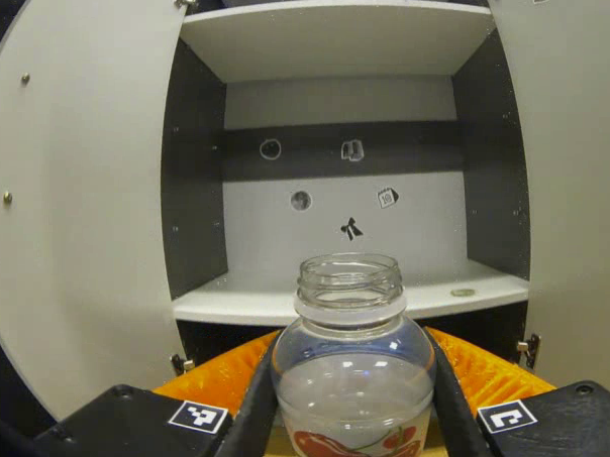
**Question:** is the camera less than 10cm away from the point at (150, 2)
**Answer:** no

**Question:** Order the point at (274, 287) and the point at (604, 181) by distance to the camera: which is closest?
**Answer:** the point at (604, 181)

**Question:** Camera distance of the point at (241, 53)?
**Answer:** 46.4cm

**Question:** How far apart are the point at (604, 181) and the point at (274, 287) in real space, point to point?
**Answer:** 47.3cm

